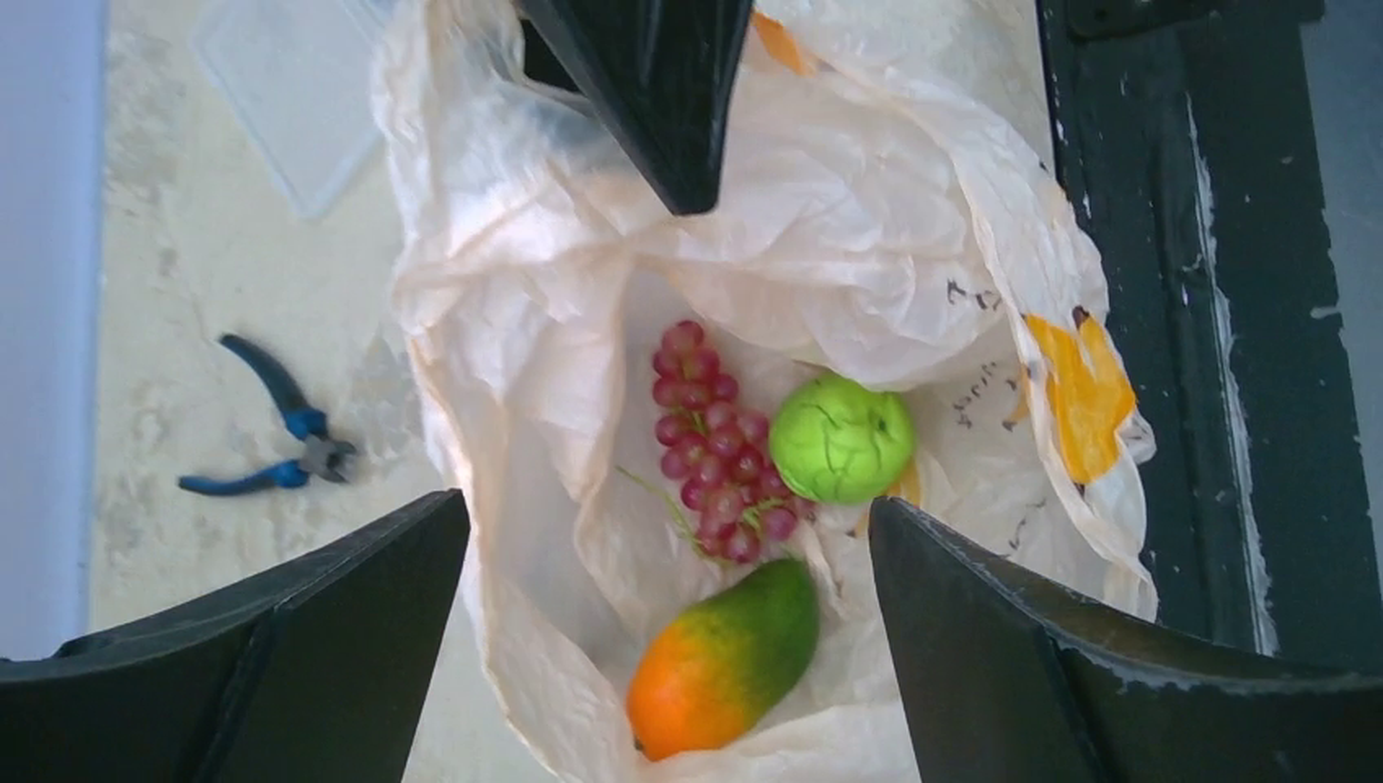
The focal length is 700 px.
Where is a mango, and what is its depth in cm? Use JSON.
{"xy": [726, 658], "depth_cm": 32.0}
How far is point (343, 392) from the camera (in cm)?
48.6
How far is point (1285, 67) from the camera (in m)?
0.345
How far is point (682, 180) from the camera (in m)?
0.173
